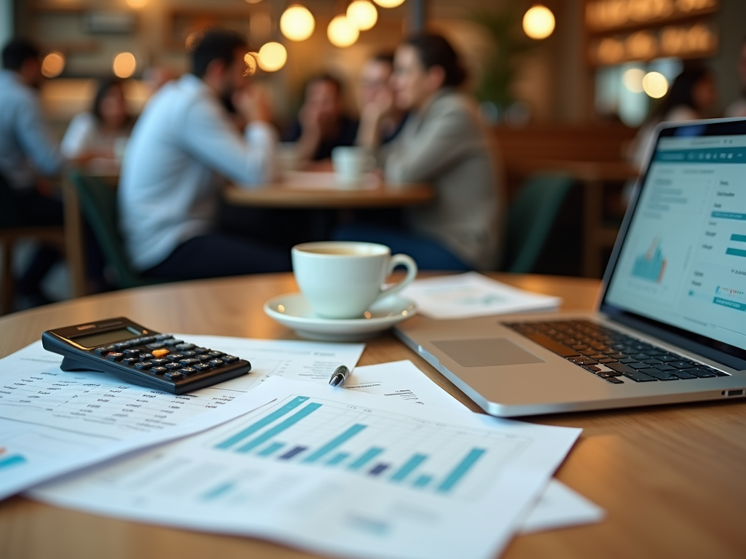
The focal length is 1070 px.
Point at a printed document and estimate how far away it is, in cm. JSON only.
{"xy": [473, 298], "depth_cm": 117.0}
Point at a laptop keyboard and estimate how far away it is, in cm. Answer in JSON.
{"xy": [611, 351], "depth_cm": 89.7}
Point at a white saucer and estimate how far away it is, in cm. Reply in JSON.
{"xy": [337, 327], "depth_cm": 96.0}
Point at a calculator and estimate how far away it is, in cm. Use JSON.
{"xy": [142, 355], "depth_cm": 85.3}
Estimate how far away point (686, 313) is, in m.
0.924
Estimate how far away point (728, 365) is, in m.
0.859
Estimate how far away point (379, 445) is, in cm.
72.3
